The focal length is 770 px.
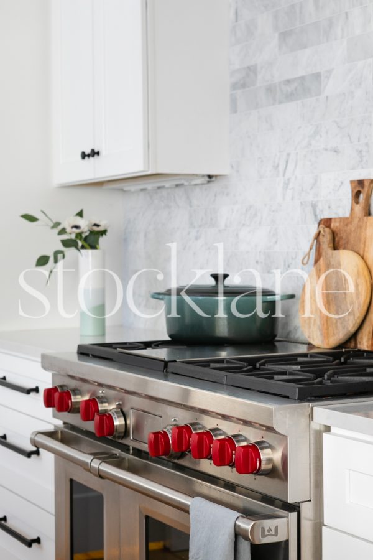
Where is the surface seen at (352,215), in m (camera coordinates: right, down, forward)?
(0.48, -0.19, 2.23)

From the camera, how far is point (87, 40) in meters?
3.02

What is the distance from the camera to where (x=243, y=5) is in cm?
272

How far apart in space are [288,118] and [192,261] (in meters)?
0.77

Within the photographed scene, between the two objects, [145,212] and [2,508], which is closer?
[2,508]

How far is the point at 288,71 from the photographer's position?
8.26 feet

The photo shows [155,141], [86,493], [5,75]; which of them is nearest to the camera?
[86,493]

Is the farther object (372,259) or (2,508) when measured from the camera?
(2,508)

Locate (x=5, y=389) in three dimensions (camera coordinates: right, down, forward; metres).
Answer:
(-0.66, 0.40, 2.80)

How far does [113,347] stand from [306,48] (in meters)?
1.12

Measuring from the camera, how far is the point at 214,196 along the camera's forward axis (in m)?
2.92

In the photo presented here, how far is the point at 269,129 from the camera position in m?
2.61

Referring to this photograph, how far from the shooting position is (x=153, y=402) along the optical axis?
1814 mm

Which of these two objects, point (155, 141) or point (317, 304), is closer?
point (317, 304)

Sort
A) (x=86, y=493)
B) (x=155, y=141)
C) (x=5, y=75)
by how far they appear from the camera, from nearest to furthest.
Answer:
(x=86, y=493) → (x=155, y=141) → (x=5, y=75)

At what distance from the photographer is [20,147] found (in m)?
3.29

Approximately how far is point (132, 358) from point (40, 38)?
6.11 feet

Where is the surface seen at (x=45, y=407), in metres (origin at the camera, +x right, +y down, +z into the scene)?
(-0.42, 0.38, 2.29)

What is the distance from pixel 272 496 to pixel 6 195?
7.13 ft

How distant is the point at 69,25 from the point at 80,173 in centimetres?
61

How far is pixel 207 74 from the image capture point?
2775 mm

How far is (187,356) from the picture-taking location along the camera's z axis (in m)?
1.99

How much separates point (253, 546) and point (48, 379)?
1.16 metres
